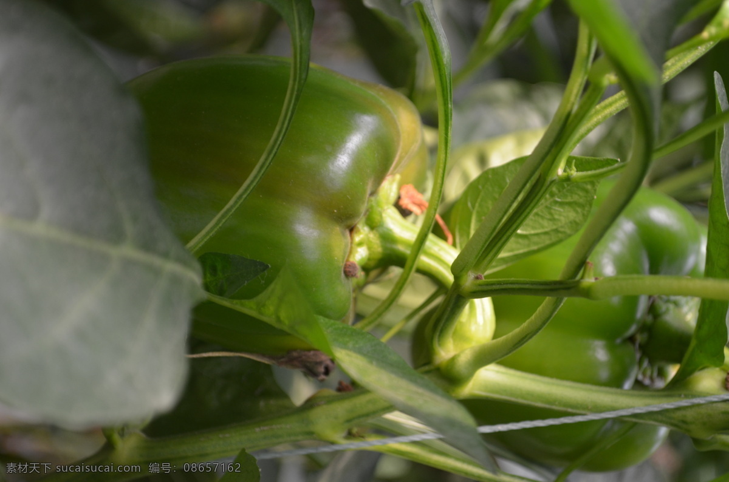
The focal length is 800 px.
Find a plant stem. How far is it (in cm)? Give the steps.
Position in the image: (530, 165)
Edge pixels: (458, 288), (593, 43)
Apparent span = sqrt((593 - 458)^2 + (288 - 43)^2) = 280 px
Physical span: about 7.1 cm
Distance = focal length * physical span / apparent span = 800 * 7.1 / 280 = 20.3 cm
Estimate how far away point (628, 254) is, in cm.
30.7
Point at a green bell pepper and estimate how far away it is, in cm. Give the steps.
Position in the image: (294, 185)
Edge pixels: (220, 58), (338, 318)
Apparent span = sqrt((338 - 220)^2 + (318 - 58)^2) = 286 px
Physical span: about 8.6 cm
Distance = focal length * physical span / apparent span = 800 * 8.6 / 286 = 24.1 cm
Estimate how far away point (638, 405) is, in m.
0.25
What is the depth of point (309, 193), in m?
0.24
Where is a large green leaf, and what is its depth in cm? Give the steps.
Position in the image: (364, 362)
Edge pixels: (212, 296), (486, 456)
Apparent span = sqrt((486 - 212)^2 + (456 - 296)^2) = 317 px
Physical span: about 7.7 cm
Distance = focal length * physical span / apparent span = 800 * 7.7 / 317 = 19.4 cm
